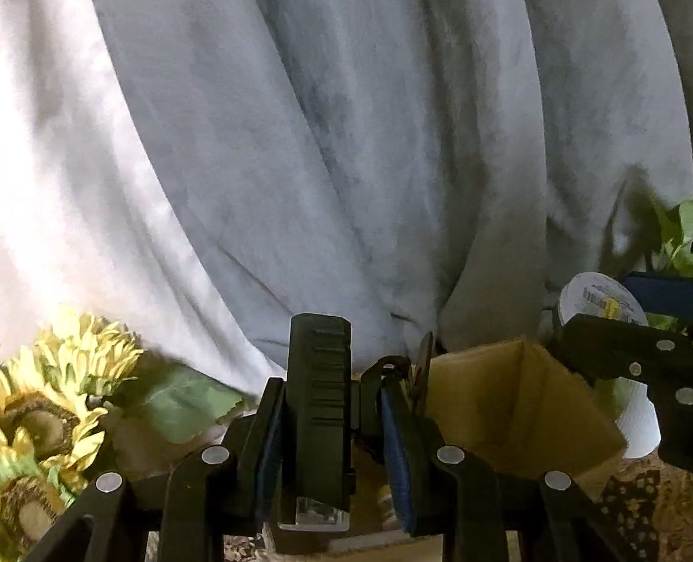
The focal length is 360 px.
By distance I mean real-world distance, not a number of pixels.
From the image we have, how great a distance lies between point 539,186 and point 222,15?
26.1cm

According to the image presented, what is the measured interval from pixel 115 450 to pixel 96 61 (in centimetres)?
34.1

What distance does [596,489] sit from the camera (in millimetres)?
172

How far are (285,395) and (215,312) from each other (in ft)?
0.874

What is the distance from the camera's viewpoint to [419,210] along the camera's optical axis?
0.291 metres

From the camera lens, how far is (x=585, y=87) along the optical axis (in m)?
0.252

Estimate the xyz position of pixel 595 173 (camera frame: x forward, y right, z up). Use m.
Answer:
(0.288, 0.251, 0.110)

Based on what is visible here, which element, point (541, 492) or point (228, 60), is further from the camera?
point (228, 60)

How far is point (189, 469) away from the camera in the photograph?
67mm

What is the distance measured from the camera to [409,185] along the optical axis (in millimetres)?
277

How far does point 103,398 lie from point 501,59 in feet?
1.184

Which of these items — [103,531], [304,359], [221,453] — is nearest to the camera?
[103,531]

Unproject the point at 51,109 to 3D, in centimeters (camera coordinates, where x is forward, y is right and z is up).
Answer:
(18.9, -22.9, 14.0)

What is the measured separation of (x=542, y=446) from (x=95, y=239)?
0.420 metres

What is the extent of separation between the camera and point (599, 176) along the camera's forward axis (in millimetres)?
286

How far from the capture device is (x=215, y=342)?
321 mm

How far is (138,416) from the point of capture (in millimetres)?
235

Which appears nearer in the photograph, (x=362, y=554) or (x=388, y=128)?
(x=362, y=554)

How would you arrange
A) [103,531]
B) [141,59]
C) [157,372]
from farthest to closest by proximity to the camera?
[157,372]
[141,59]
[103,531]

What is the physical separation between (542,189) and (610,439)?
19.8 centimetres

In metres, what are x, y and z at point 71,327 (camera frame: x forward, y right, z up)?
(0.233, -0.225, -0.036)

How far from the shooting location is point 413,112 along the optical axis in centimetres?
26.4

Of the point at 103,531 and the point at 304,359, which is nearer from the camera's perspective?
the point at 103,531
